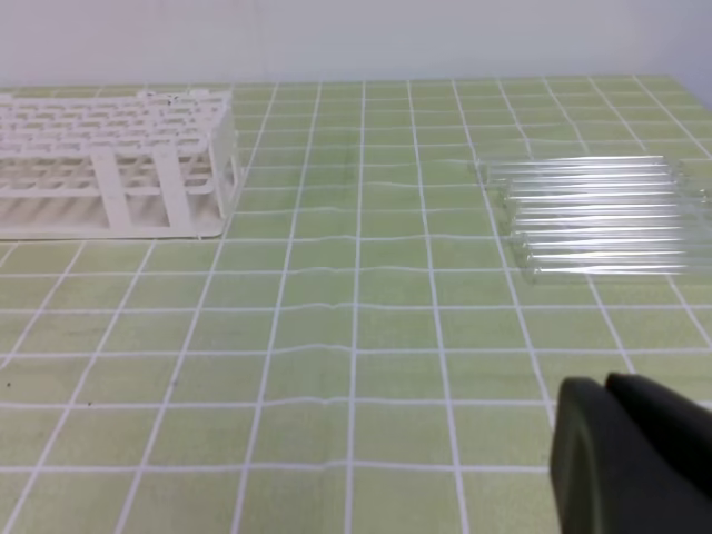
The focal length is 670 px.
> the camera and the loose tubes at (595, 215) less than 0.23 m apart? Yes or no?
no
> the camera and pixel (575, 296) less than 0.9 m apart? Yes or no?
yes
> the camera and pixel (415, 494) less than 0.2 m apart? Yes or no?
no
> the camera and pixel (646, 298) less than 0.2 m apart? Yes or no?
no
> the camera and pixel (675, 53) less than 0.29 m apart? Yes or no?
no
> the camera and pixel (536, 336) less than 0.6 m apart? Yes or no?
yes
